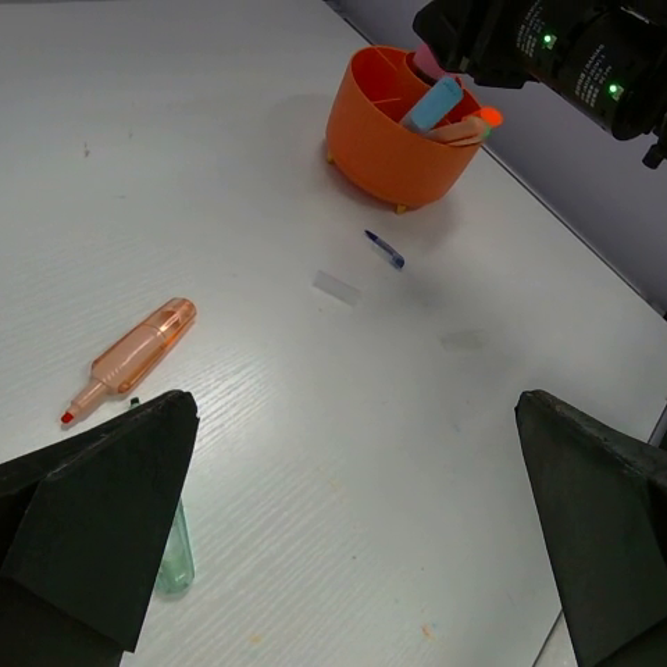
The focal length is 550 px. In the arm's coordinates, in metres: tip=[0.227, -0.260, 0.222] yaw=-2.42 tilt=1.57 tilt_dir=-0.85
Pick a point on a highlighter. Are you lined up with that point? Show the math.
Highlighter: at (132, 356)
Where the gripper would land if it went straight down: (219, 592)
Gap right in the image ~ -0.080 m
Gap up in the image ~ 0.128 m
Image right, in the arm's axes = (cos(yaw), sin(yaw)) = (cos(-2.42), sin(-2.42)) = (-0.751, -0.661)
Image up, in the arm's axes = (-sin(yaw), cos(yaw)) = (0.661, -0.751)
Move = gap right * image right + gap up * image up = -0.080 * (-0.751, -0.661) + 0.128 * (0.661, -0.751) = (0.145, -0.043) m
Target = tip + move = (0.227, -0.260) + (0.145, -0.043) = (0.372, -0.303) m
Length of the move = sqrt(0.145**2 + (-0.043)**2) = 0.151 m
Lined up (within 0.02 m)? 0.151 >= 0.02, so no
